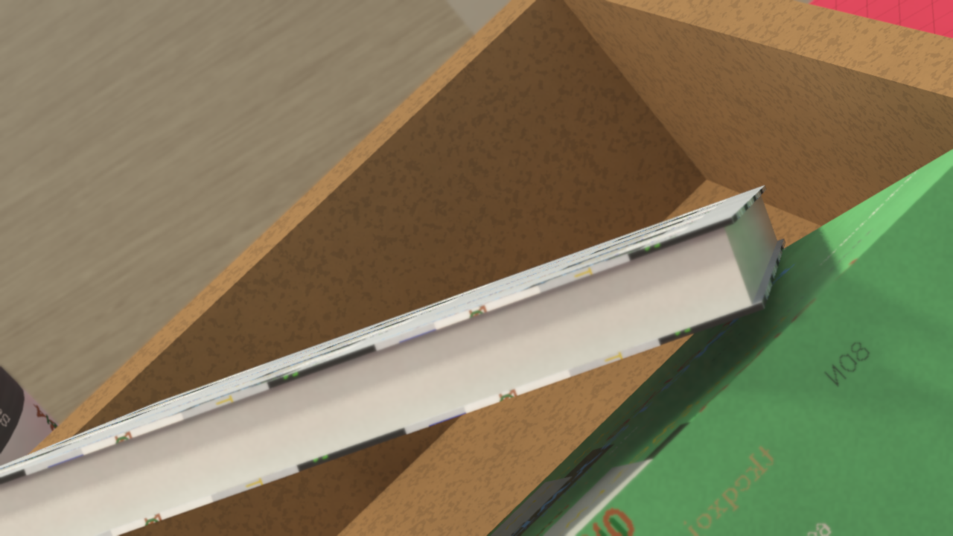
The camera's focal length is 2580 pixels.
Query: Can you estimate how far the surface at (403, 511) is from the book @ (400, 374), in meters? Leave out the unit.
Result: 0.318
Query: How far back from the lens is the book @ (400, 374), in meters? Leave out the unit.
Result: 0.363
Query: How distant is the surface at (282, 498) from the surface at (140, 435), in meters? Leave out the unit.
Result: 0.317
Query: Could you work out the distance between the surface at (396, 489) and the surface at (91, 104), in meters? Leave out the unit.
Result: 3.849
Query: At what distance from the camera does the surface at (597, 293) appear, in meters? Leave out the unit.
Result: 0.359
